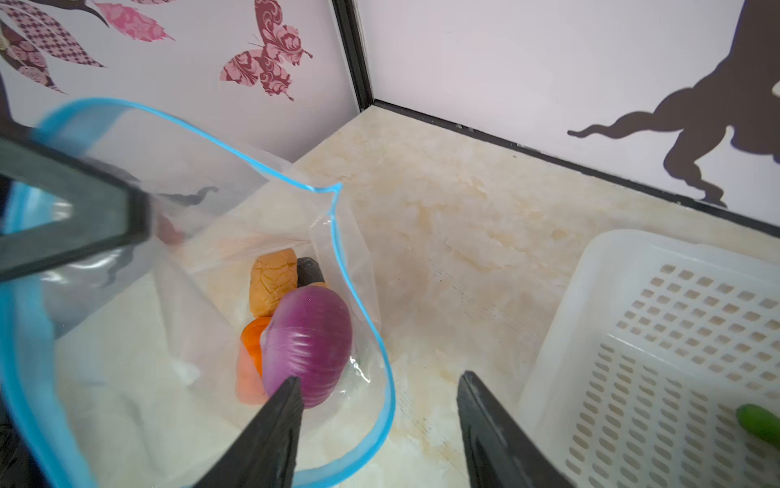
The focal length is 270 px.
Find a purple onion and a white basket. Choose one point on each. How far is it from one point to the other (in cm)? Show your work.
Purple onion: pixel (307, 336), depth ≈ 16.6 cm
White basket: pixel (659, 351), depth ≈ 24.5 cm
Gap across the image ≈ 29.9 cm
Depth gap = 24.5 − 16.6 = 7.9 cm
Distance = √(gap across the image² + depth gap²) = √(29.9² + 7.9²) = 30.9 cm
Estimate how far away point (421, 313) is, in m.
0.325
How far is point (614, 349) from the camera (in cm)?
26.2
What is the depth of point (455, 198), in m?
0.421
